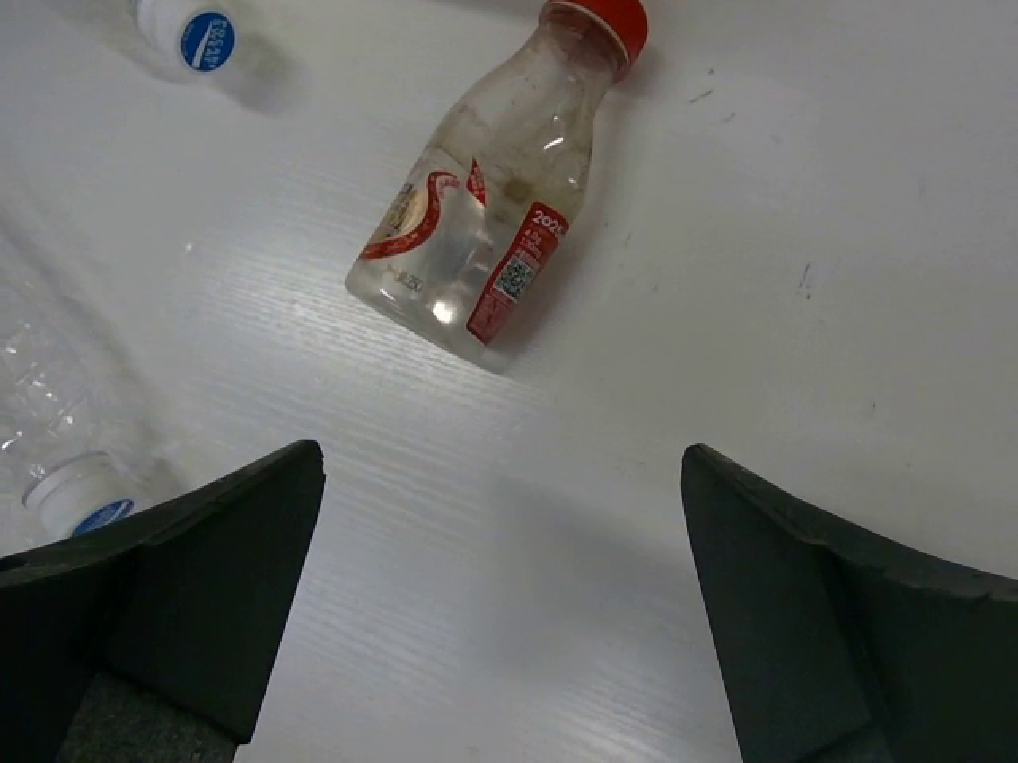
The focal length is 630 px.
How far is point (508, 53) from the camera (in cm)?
26.5
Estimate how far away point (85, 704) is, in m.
0.071
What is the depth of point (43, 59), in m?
0.299
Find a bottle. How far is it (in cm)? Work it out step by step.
Position in the image: (489, 199)
Edges: (446, 117), (581, 200)
Apparent size = √((581 - 446)² + (200 - 117)²) = 158 px
True size ≈ 5.7 cm
Distance from the camera = focal length · true size / apparent size = 630 · 5.7 / 158 = 22.7 cm
